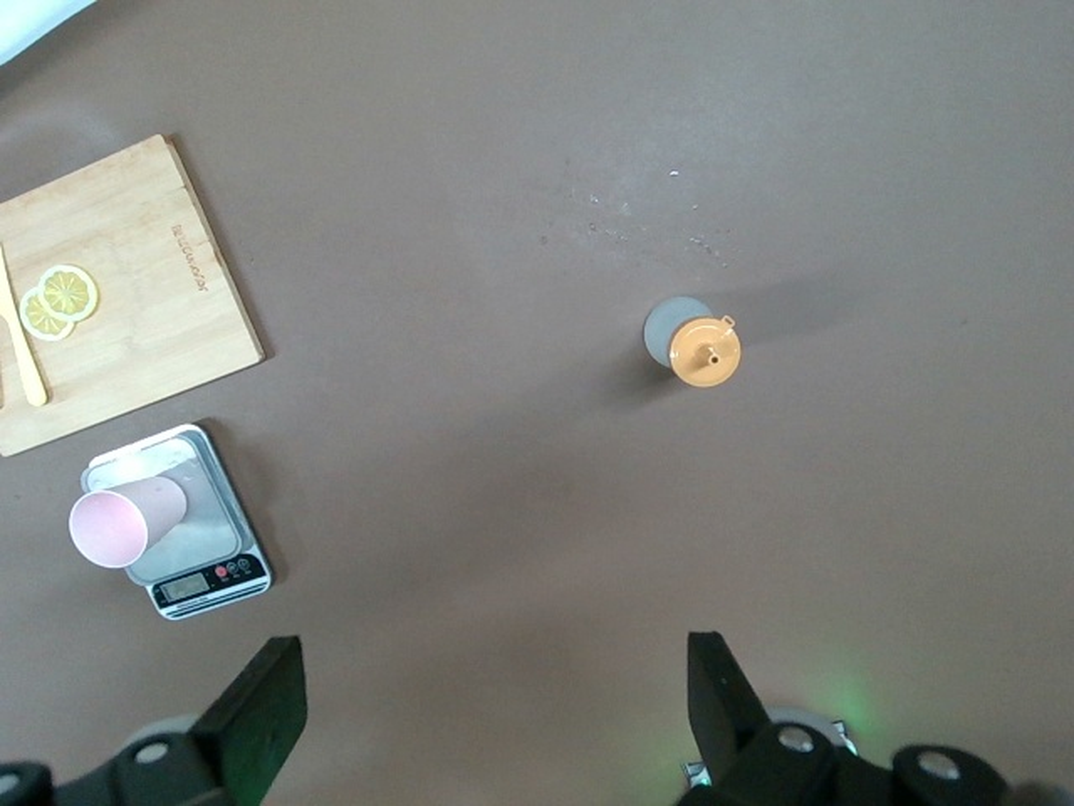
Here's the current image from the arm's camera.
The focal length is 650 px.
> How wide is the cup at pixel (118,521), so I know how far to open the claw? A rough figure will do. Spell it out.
seven centimetres
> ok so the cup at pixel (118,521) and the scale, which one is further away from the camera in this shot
the scale
